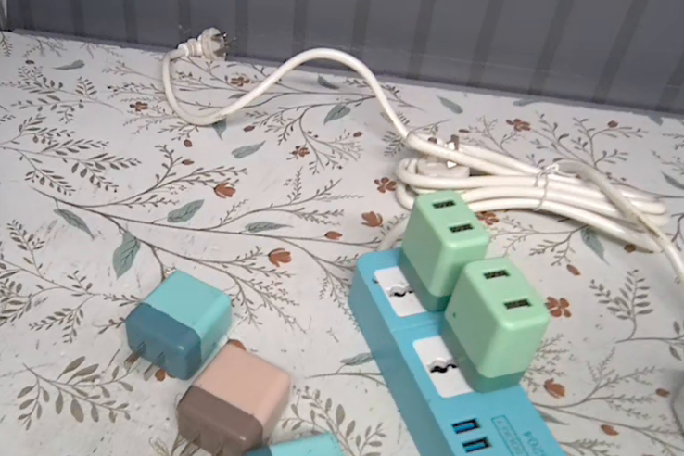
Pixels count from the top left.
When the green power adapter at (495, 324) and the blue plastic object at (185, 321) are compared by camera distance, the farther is the blue plastic object.
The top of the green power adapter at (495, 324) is 76 millimeters above the table.
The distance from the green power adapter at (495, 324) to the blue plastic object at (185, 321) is 152 millimeters.
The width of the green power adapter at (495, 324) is 47 millimeters.
